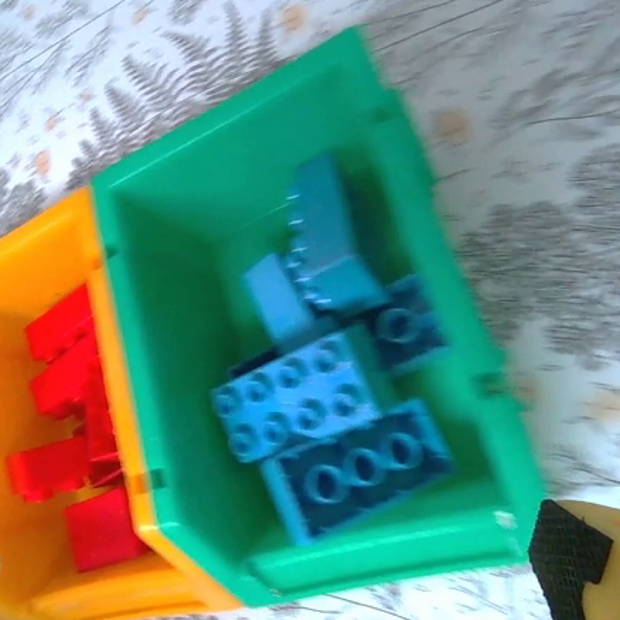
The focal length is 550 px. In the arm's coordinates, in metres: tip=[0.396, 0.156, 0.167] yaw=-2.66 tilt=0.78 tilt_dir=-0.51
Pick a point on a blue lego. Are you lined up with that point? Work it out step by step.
Blue lego: at (329, 484)
Spot straight below the gripper: (422, 474)
Gap right in the image ~ -0.029 m
Gap up in the image ~ -0.003 m
Image right, in the arm's axes = (cos(yaw), sin(yaw)) = (cos(-2.66), sin(-2.66)) = (-0.886, -0.463)
Image up, in the arm's axes = (-sin(yaw), cos(yaw)) = (0.463, -0.886)
Move = gap right * image right + gap up * image up = -0.029 * (-0.886, -0.463) + (-0.003) * (0.463, -0.886) = (0.024, 0.016) m
Goal = tip + move = (0.396, 0.156) + (0.024, 0.016) = (0.420, 0.172) m
Distance to move = sqrt(0.024**2 + 0.016**2) = 0.029 m
Lined up (within 0.02 m)? 0.029 >= 0.02, so no
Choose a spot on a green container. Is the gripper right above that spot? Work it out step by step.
Green container: at (193, 207)
Spot straight below the gripper: (422, 474)
Gap right in the image ~ -0.087 m
Gap up in the image ~ 0.113 m
Image right, in the arm's axes = (cos(yaw), sin(yaw)) = (cos(-2.66), sin(-2.66)) = (-0.886, -0.463)
Image up, in the arm's axes = (-sin(yaw), cos(yaw)) = (0.463, -0.886)
Move = gap right * image right + gap up * image up = -0.087 * (-0.886, -0.463) + 0.113 * (0.463, -0.886) = (0.129, -0.060) m
Goal = tip + move = (0.396, 0.156) + (0.129, -0.060) = (0.525, 0.096) m
Distance to move = sqrt(0.129**2 + (-0.060)**2) = 0.142 m
Lined up (within 0.02 m)? 0.142 >= 0.02, so no
